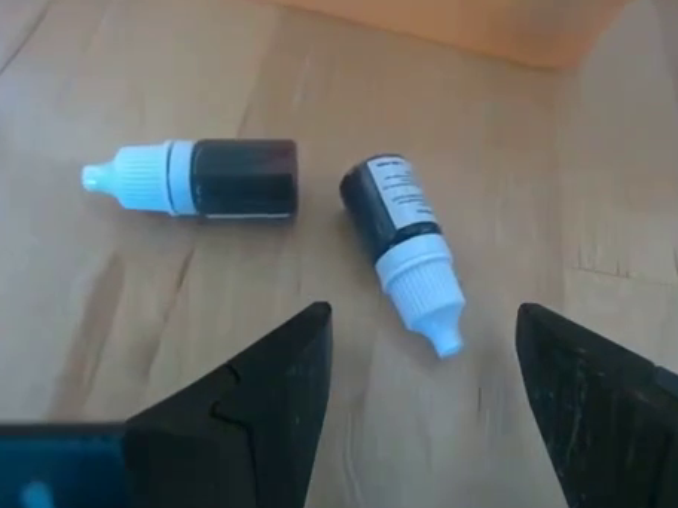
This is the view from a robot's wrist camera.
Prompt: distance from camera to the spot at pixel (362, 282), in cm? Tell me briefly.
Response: 11.8 centimeters, roughly.

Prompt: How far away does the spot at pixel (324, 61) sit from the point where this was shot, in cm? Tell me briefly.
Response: Roughly 15.4 centimeters.

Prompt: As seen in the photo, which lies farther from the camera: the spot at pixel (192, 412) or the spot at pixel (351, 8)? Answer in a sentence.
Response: That's the spot at pixel (351, 8).

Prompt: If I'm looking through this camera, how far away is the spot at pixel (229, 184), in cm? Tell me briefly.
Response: Around 11.3 centimeters.

